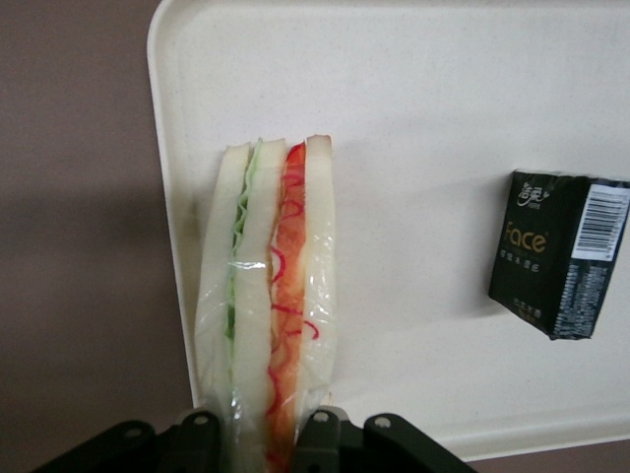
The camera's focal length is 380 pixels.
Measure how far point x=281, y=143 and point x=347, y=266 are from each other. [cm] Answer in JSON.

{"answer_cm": 7.3}

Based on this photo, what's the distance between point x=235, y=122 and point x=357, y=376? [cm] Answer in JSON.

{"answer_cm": 15.4}

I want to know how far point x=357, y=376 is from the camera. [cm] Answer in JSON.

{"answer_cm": 22.2}

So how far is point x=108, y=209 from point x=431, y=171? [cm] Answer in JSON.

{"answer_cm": 16.4}

